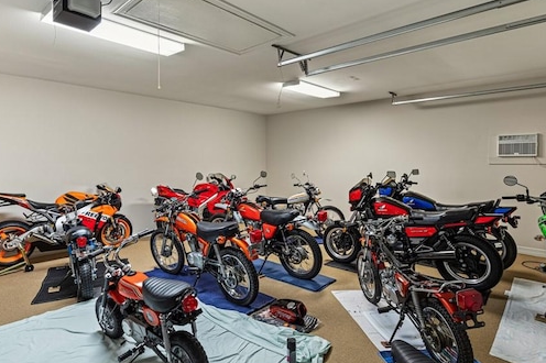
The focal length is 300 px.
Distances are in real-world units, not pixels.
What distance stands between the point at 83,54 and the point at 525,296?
5.45m

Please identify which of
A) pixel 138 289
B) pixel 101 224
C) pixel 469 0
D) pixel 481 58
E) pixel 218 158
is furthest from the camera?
pixel 218 158

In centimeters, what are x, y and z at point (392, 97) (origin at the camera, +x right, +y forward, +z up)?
(221, 587, 160)

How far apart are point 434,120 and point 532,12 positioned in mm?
3264

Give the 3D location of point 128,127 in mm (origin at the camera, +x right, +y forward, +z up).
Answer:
(-2661, 5324, 1002)

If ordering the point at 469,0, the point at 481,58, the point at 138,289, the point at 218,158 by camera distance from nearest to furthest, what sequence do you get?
the point at 138,289
the point at 469,0
the point at 481,58
the point at 218,158

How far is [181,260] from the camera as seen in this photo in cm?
373

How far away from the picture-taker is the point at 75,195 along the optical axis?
4466mm

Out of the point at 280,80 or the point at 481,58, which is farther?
the point at 280,80

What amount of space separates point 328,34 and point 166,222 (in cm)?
269

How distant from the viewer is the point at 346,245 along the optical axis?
441 cm

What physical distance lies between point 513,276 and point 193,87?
5.13 meters

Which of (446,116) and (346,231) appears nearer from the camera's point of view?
(346,231)

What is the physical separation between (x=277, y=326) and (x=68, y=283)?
8.35 feet

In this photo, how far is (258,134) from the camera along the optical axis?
26.0 ft

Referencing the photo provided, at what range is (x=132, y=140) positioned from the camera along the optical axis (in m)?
5.40

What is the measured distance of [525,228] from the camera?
5.06 meters

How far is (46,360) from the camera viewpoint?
2.13m

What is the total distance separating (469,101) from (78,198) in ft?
21.3

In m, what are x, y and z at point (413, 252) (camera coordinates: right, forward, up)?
(1.37, 3.20, -0.70)

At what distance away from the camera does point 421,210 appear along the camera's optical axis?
3.62 metres

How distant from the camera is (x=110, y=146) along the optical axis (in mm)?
5102

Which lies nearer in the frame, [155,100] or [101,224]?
[101,224]
